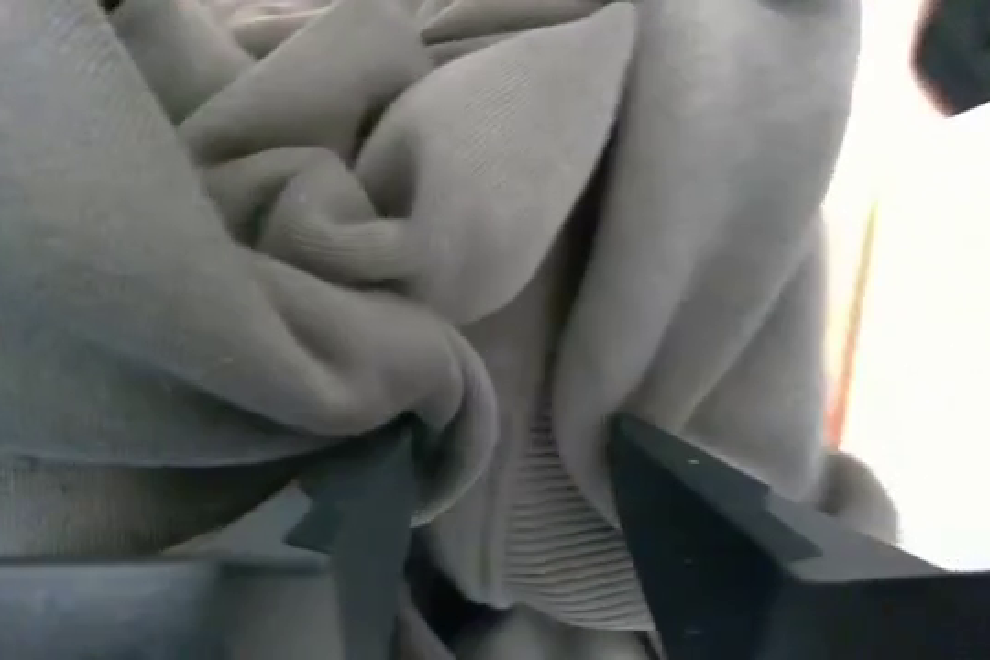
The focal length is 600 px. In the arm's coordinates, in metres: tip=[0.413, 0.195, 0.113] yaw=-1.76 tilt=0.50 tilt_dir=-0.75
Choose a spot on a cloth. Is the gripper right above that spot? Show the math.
Cloth: at (266, 228)
Going straight down, the gripper lands at: (515, 434)
Error right in the image ≈ -0.044 m
Error up in the image ≈ 0.032 m
Image right, in the arm's axes = (cos(yaw), sin(yaw)) = (cos(-1.76), sin(-1.76)) = (-0.188, -0.982)
Image up, in the arm's axes = (-sin(yaw), cos(yaw)) = (0.982, -0.188)
Move = error right × image right + error up × image up = -0.044 × (-0.188, -0.982) + 0.032 × (0.982, -0.188) = (0.040, 0.037) m
Target = tip + move = (0.413, 0.195) + (0.040, 0.037) = (0.453, 0.232) m
Length of the move = √(0.040² + 0.037²) = 0.054 m
Lined up (within 0.02 m)? 0.054 ≥ 0.02, so no
